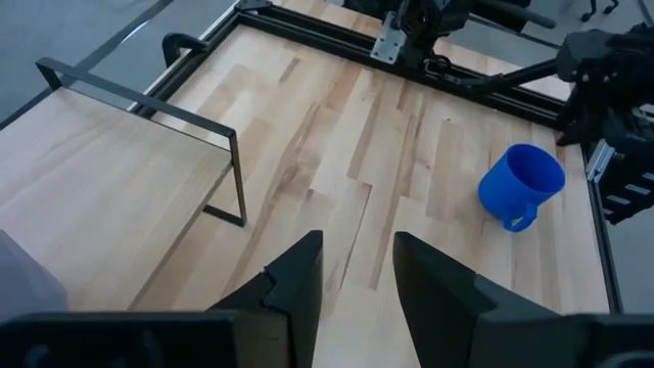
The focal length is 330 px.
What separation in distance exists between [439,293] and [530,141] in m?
0.67

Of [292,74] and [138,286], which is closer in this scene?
[138,286]

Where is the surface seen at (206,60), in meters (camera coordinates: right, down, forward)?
(-0.227, -0.234, 0.608)

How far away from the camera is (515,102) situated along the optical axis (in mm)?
653

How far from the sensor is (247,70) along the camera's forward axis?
0.61 metres

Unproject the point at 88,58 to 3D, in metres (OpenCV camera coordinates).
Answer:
(-1.291, -0.688, 1.749)

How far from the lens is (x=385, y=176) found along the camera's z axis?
52.4cm

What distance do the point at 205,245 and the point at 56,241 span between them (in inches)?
7.06

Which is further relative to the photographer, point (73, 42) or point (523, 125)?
point (73, 42)

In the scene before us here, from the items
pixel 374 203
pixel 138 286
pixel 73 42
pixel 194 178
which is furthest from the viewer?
pixel 73 42

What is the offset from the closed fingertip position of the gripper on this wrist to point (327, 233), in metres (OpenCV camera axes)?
(-0.013, 0.044, 0.345)

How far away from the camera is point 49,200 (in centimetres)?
26.7

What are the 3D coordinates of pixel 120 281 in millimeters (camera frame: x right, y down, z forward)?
(-155, 70, 243)

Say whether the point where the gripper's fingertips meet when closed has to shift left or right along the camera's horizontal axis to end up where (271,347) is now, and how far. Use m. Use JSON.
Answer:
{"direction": "left", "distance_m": 0.018}

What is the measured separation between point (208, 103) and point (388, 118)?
31.2 centimetres

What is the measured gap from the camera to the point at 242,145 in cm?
51.4

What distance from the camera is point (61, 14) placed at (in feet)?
6.41

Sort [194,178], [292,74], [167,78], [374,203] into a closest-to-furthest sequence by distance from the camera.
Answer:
[194,178], [374,203], [167,78], [292,74]

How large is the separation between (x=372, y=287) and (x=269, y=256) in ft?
0.45

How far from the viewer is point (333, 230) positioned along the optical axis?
1.503 ft

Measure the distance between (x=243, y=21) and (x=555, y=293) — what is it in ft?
2.40

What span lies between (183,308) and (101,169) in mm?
180

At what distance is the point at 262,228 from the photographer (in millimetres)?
444

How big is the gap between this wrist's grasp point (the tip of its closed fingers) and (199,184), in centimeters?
22.7

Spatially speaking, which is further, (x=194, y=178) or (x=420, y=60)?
(x=420, y=60)

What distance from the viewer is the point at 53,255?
24.5 cm

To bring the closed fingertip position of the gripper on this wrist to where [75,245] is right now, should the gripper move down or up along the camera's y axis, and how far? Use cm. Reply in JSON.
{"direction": "down", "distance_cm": 2.6}
